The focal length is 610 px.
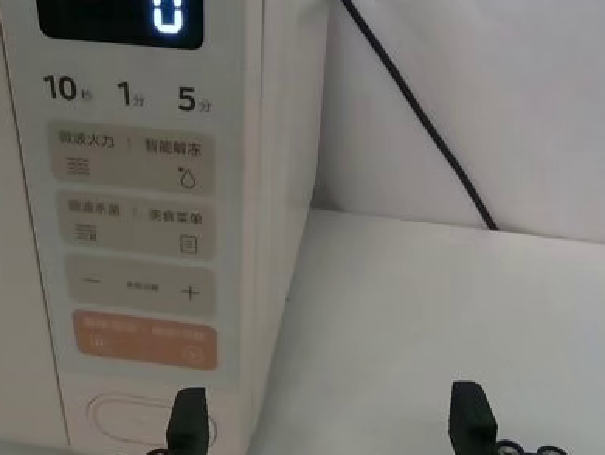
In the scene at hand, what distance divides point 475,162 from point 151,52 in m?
0.365

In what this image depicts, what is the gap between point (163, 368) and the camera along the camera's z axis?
25.2 cm

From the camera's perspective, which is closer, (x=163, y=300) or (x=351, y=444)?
(x=163, y=300)

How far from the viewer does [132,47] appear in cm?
18.7

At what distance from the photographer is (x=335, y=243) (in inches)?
19.41

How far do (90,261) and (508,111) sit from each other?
1.167 feet

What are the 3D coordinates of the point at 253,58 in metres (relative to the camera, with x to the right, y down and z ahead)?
(-0.015, -0.053, 0.188)

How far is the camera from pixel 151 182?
0.210 m

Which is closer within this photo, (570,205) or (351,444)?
(351,444)

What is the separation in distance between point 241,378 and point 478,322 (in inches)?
8.68

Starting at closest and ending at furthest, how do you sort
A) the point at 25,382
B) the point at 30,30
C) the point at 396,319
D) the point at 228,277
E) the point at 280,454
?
the point at 30,30 → the point at 228,277 → the point at 25,382 → the point at 280,454 → the point at 396,319

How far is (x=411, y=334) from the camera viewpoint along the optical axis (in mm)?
403

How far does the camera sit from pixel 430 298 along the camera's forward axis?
1.434 ft

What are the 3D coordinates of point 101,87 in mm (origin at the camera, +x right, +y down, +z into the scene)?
(-65, -45, 195)

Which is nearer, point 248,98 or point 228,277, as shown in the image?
point 248,98

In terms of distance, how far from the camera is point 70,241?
226mm

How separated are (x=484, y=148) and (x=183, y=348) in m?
0.333

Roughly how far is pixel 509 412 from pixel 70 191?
268 millimetres

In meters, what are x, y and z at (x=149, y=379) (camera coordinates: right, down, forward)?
(-0.063, 0.063, 0.256)

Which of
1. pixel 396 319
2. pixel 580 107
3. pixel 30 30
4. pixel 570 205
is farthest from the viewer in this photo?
pixel 570 205

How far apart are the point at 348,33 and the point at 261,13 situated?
0.971 feet

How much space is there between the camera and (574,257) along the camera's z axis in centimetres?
49.7

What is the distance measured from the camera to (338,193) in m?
0.537
